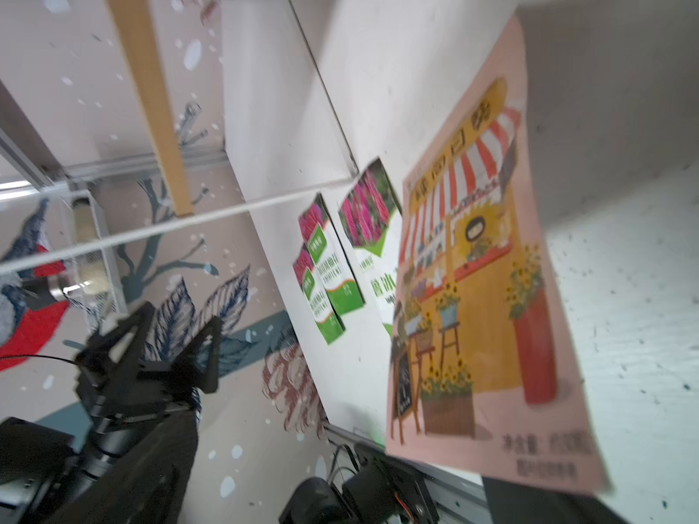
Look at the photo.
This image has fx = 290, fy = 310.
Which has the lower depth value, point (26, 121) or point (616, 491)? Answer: point (616, 491)
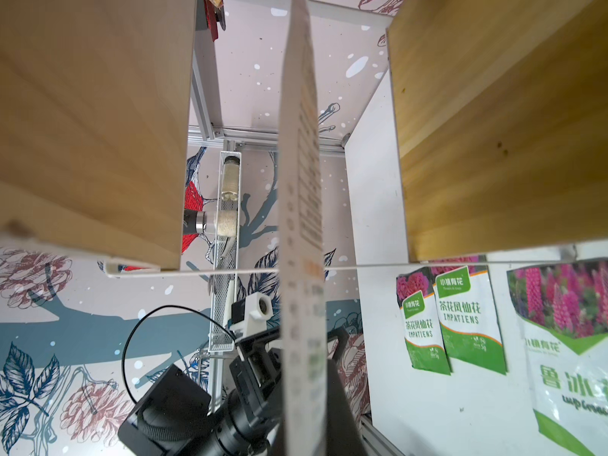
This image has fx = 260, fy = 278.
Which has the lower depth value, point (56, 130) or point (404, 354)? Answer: point (56, 130)
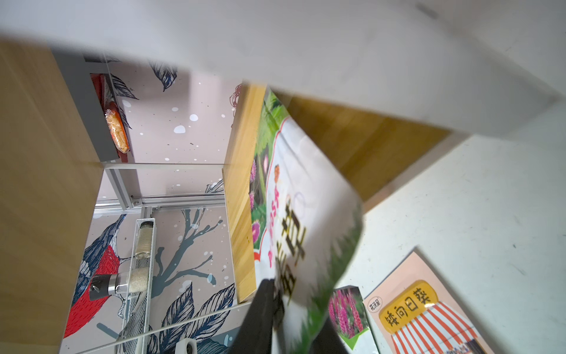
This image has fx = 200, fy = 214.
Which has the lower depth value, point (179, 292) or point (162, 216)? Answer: point (179, 292)
